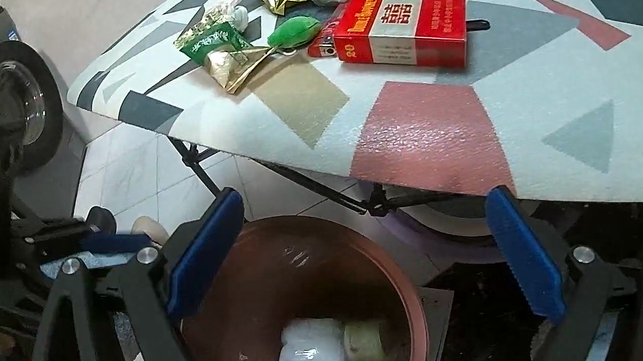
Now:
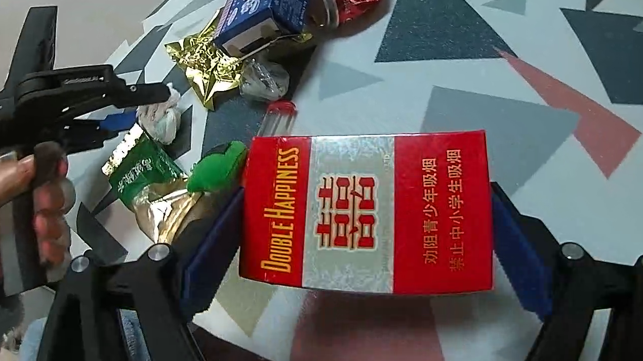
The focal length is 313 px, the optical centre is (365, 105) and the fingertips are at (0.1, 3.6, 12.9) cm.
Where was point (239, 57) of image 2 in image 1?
out of view
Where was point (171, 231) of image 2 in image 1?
[242, 76]
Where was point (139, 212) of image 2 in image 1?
[212, 62]
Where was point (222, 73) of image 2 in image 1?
out of view
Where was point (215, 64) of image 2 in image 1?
out of view
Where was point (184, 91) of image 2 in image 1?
[252, 9]
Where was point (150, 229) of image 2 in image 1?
[222, 73]
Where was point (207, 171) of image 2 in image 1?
[292, 23]
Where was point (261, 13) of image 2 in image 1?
out of view
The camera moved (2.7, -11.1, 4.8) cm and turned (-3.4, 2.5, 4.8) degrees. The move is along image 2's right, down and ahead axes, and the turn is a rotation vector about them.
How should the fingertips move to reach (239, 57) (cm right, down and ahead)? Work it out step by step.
Match in image 1: out of view, so can't triangulate
Estimated depth ≈ 26.7 cm
Right of the camera ≈ -11.6 cm
Down from the camera ≈ -4.4 cm
Offset = (right, down, depth) − fingertips = (-11.6, -4.4, 26.7) − (0.1, 3.6, 12.9) = (-11.7, -8.0, 13.8) cm
If I closed now, would that point be between the fingertips? no
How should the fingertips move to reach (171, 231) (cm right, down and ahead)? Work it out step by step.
Match in image 1: (242, 76)
Lens distortion: too large to triangulate
Estimated depth ≈ 16.7 cm
Right of the camera ≈ -13.1 cm
Down from the camera ≈ 8.5 cm
Offset = (right, down, depth) − fingertips = (-13.1, 8.5, 16.7) − (0.1, 3.6, 12.9) = (-13.2, 4.9, 3.8) cm
If I closed now, would that point be between the fingertips? no
